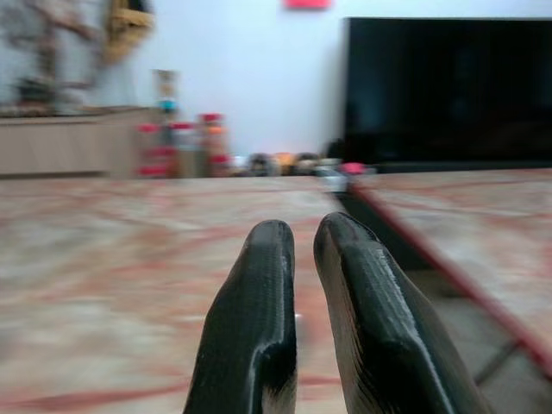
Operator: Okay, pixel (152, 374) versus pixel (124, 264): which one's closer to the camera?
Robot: Pixel (152, 374).
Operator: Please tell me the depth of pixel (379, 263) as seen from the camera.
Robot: 0.069 m.
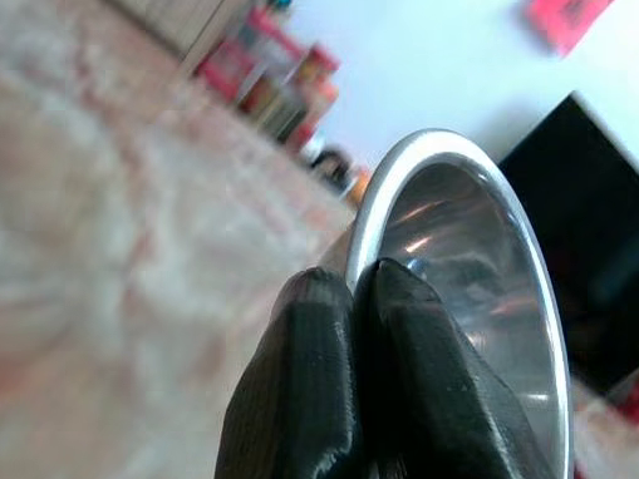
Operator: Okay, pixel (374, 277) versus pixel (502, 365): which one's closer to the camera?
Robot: Pixel (374, 277).
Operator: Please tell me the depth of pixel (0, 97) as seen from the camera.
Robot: 0.365 m.
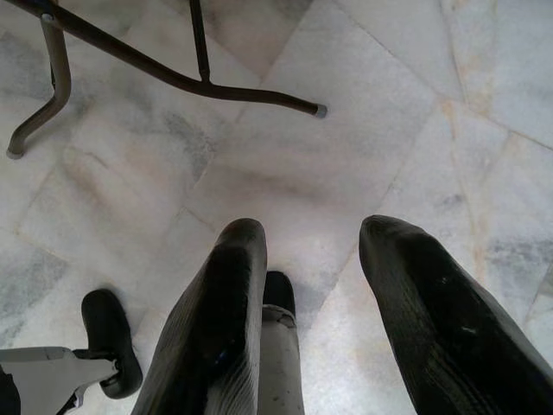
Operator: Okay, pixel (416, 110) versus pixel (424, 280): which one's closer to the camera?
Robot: Pixel (424, 280).
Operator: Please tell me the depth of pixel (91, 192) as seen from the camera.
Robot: 0.698 m.
